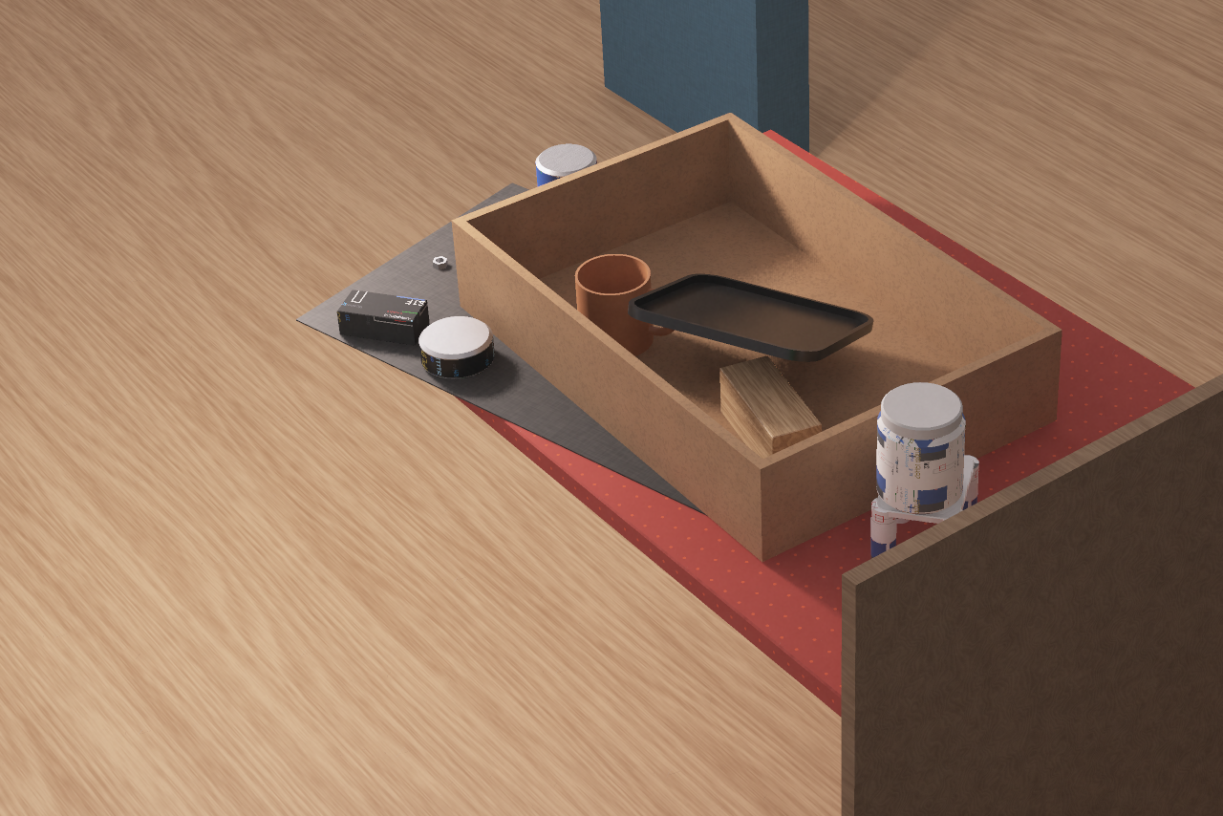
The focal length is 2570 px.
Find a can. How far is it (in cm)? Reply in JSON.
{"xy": [457, 348], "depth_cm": 291.8}
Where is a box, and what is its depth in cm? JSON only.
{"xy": [383, 317], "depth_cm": 297.8}
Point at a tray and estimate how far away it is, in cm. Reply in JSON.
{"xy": [751, 317], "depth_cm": 284.9}
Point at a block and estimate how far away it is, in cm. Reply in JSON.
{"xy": [764, 407], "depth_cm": 274.8}
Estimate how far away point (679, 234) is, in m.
3.149
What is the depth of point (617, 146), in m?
5.033
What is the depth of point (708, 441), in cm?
264.0
